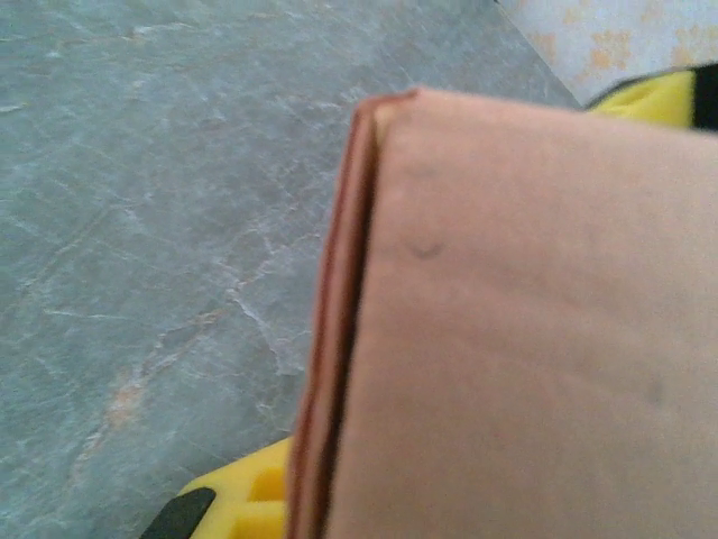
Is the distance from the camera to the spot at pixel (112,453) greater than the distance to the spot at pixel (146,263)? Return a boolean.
False
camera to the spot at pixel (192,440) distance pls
16.5 cm.
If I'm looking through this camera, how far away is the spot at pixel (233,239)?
21.5 cm.
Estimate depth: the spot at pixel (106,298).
17.5 cm.
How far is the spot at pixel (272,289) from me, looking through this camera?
21.2 cm.
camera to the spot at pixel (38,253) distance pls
17.1 cm.
